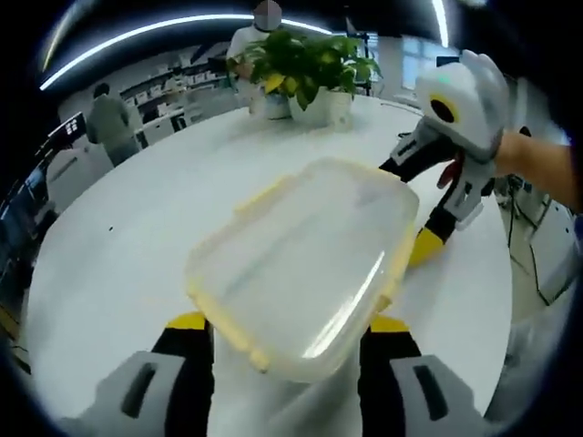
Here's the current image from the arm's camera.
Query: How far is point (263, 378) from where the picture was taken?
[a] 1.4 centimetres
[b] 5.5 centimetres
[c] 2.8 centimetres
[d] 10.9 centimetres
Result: [d]
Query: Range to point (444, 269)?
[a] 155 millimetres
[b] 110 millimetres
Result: [a]
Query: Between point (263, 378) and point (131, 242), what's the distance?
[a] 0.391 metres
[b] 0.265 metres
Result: [b]
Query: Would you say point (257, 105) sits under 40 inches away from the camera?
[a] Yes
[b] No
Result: [a]
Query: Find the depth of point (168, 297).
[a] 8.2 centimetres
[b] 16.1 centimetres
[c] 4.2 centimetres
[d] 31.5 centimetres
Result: [b]
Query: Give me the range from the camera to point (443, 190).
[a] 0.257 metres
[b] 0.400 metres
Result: [a]
